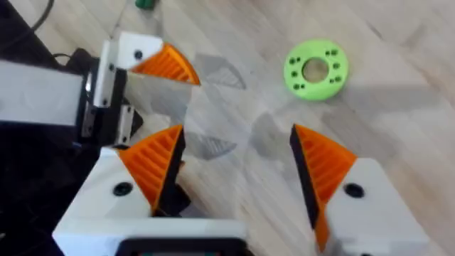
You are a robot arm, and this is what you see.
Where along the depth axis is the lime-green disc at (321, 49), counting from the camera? 369 mm.
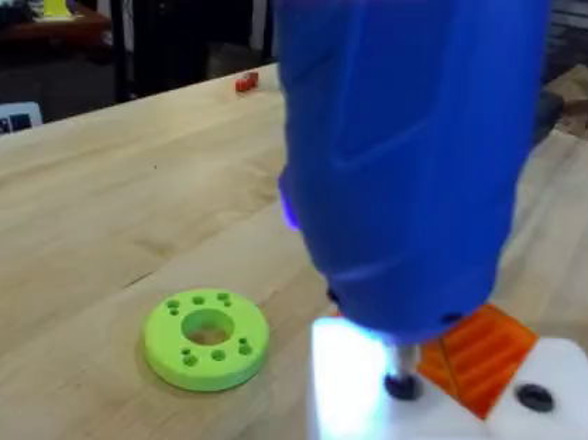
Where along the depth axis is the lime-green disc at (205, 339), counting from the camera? 381 mm.
